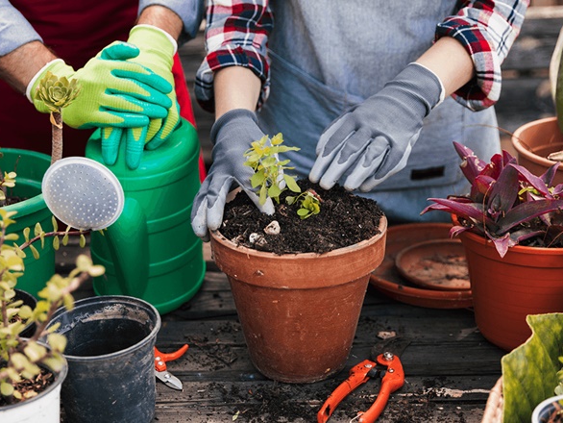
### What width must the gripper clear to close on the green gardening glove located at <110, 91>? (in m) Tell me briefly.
It's about 0.12 m across.

